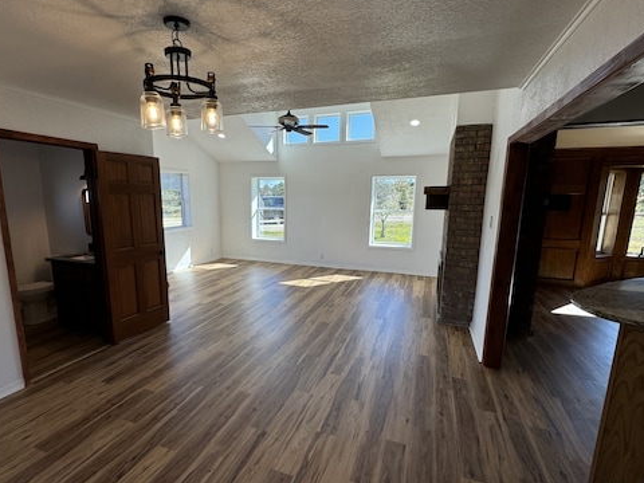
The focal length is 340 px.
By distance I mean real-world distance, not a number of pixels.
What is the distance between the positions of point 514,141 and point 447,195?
1.42 meters

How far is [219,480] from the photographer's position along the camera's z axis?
1.74 m

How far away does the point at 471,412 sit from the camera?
2522mm

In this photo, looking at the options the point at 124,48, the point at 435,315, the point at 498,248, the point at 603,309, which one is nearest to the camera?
the point at 603,309

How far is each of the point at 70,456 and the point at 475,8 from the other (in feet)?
10.7

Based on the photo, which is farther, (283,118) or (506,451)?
(283,118)

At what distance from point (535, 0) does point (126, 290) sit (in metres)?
3.85

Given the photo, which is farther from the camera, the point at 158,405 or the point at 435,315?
the point at 435,315

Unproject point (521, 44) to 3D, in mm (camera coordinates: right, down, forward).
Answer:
(1111, -1108, 2131)

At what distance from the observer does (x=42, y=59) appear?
1995mm

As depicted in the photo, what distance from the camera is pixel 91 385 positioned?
253 cm

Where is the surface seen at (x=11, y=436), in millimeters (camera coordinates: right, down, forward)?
(-2051, 1290, 1922)

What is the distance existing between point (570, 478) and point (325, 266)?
5.77 m

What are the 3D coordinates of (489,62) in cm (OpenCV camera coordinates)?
(105, -114, 238)

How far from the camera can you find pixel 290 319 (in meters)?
4.22

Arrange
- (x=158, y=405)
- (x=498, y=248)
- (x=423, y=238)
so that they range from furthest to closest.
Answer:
(x=423, y=238) → (x=498, y=248) → (x=158, y=405)

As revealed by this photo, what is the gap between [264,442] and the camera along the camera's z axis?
6.76 feet

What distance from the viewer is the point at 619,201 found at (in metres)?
6.14

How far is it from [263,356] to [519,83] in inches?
123

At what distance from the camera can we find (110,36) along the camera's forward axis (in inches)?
69.6

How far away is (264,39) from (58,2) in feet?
3.23

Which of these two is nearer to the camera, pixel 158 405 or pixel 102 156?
pixel 158 405

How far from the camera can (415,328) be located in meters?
4.13
